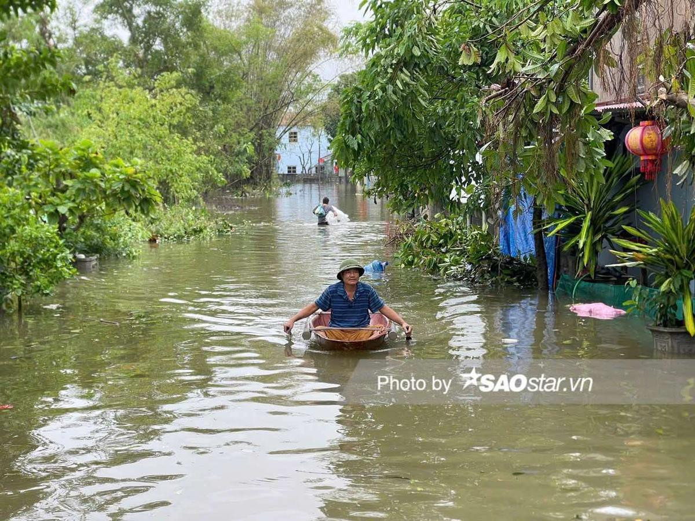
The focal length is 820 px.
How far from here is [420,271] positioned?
1900 cm

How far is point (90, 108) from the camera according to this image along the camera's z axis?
30.0 m

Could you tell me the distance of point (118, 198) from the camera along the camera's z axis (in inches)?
366

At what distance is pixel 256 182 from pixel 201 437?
5386 centimetres

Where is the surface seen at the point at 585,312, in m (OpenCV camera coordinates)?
(3.80, 0.83, 13.00)

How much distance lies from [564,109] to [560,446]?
290 cm

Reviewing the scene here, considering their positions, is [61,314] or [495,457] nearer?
[495,457]

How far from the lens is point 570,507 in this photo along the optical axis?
5602 millimetres

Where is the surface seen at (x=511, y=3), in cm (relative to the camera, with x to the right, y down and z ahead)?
(267, -419, 1330)

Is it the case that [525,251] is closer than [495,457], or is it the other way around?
[495,457]

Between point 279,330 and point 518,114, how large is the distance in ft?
20.3

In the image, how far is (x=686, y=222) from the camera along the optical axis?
1244 cm

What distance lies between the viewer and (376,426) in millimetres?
7652

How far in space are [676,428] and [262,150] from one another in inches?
2135

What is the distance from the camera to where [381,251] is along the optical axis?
24.1 metres

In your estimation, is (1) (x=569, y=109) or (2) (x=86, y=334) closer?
(1) (x=569, y=109)

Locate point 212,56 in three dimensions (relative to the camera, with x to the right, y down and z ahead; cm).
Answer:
(-825, -1245, 4978)

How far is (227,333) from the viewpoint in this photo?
12398 mm

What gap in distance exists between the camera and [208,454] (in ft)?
22.9

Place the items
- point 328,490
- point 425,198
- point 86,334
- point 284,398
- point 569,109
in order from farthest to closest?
1. point 425,198
2. point 86,334
3. point 284,398
4. point 569,109
5. point 328,490

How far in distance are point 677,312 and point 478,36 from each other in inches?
246

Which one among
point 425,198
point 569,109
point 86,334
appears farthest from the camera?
point 425,198

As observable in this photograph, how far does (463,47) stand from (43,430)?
17.6 feet
